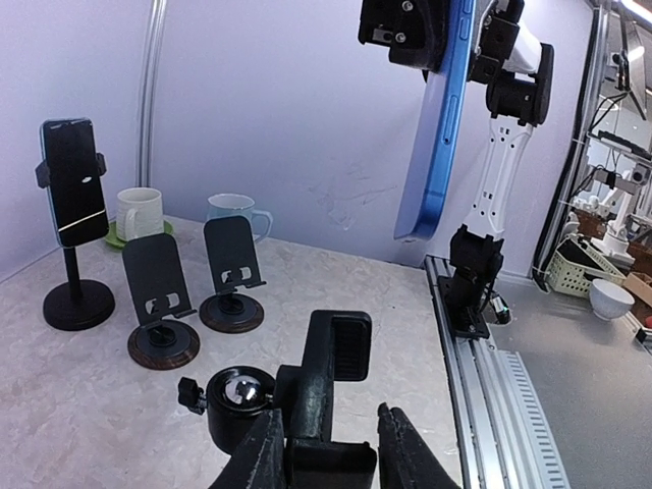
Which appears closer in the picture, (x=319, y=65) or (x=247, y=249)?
(x=247, y=249)

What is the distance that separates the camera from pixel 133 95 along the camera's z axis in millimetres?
724

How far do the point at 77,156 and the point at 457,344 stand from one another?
57.7 cm

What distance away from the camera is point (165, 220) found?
2.358 feet

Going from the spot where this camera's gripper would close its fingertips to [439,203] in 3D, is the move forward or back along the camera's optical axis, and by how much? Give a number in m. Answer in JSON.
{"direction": "forward", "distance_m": 0.022}

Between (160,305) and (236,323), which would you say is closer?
(160,305)

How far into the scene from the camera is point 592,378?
0.454 m

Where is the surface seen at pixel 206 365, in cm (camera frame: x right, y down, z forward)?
(-14.4, 14.3, 39.7)

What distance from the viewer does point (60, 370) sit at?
32.2 cm

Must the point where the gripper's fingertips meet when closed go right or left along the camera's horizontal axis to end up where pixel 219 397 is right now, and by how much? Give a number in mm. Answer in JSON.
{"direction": "left", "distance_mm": 39}

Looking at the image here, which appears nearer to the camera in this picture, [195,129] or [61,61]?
[61,61]

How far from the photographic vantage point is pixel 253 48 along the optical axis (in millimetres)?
706

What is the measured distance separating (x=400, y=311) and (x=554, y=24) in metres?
0.706

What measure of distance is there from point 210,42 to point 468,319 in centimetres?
79.2

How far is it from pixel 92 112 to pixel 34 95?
0.166 metres

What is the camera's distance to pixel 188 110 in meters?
0.777

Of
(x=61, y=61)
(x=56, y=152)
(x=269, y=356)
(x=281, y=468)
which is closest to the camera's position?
(x=281, y=468)

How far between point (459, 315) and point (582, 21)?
2.352 feet

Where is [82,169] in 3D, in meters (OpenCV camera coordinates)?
(-0.280, -0.086, 0.339)

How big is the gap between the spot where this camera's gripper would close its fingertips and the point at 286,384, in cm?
2.4

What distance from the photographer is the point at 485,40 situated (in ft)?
0.622

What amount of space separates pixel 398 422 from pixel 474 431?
361 millimetres

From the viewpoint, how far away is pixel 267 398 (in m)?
0.117

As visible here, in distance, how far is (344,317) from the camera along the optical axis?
0.141 meters

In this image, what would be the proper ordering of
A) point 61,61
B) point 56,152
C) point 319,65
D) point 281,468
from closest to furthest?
point 281,468
point 56,152
point 61,61
point 319,65

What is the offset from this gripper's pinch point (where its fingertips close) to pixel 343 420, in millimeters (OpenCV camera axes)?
(17, 138, 264)

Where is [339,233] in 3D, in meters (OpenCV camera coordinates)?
(0.029, -0.027, 0.838)
